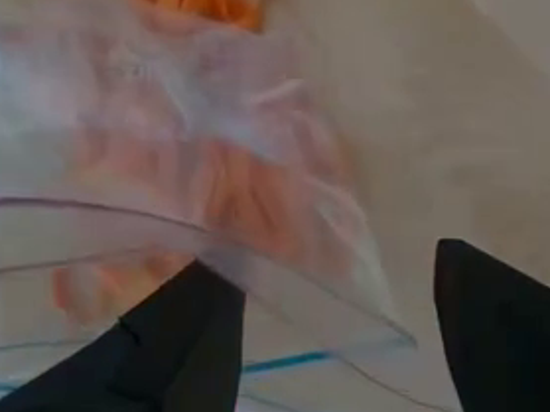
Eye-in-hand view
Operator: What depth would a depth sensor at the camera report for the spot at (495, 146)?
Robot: 0.194 metres
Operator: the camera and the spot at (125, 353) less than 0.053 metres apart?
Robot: no
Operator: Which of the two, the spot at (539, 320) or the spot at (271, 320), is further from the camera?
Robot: the spot at (271, 320)
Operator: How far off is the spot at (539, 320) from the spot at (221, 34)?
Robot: 0.153 metres
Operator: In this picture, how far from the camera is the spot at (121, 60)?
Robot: 0.209 metres
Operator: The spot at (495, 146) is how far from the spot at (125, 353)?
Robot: 0.155 metres
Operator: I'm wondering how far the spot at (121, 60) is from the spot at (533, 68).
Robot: 0.131 metres
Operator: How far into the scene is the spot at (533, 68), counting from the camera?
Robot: 0.190 metres
